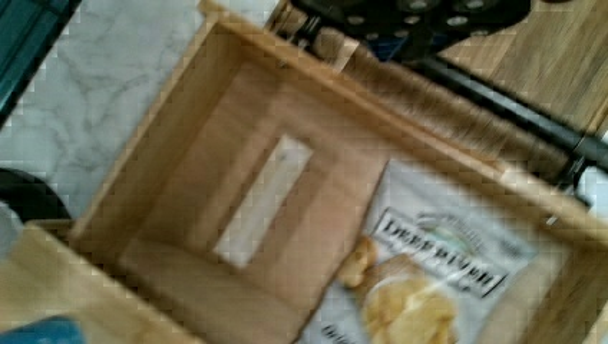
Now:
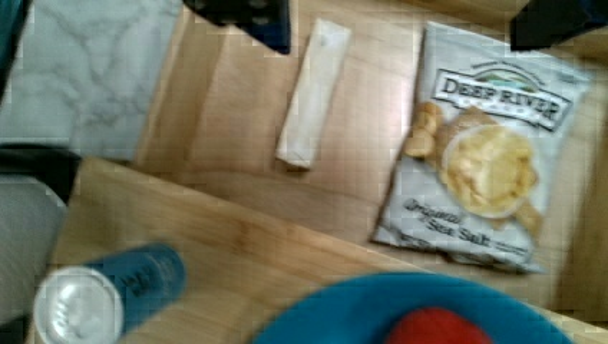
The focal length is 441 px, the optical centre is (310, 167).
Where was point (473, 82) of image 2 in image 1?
[415, 229]
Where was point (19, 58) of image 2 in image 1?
[28, 91]
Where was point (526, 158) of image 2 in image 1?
[448, 318]
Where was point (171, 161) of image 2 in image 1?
[118, 230]
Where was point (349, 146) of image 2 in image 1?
[290, 254]
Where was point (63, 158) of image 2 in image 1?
[37, 193]
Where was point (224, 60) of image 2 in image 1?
[198, 143]
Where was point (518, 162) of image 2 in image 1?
[437, 322]
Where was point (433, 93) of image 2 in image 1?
[375, 230]
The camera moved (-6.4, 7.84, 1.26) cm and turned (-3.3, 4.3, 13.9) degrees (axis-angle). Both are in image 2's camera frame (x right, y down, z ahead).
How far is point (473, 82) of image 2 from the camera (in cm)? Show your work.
Match in image 1: (415, 229)
Lens distortion: small
Without the rotation = (415, 229) rotated by (3.3, -4.3, -13.9) degrees = (389, 180)
Shift in y = 180 - 82 = 98 px
Pixels from centre = 180 - 167 = 13 px
Depth = (focal length * move down - pixels from centre * move ahead) / shift = (441 * 7.84 - 13 * 1.26) / 98 = (3457.44 - 16.38) / 98 = 3441.06 / 98 = 35.1 cm
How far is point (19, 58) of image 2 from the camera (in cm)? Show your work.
Match in image 1: (28, 91)
Lens distortion: small
Without the rotation = (28, 91) rotated by (3.3, -4.3, -13.9) degrees = (-37, 139)
Shift in y = 139 - 58 = 81 px
Pixels from centre = 139 - 167 = -28 px
Depth = (focal length * move down - pixels from centre * move ahead) / shift = (441 * 7.84 - (-28) * 1.26) / 81 = (3457.44 - (-35.28)) / 81 = 3492.72 / 81 = 43.1 cm
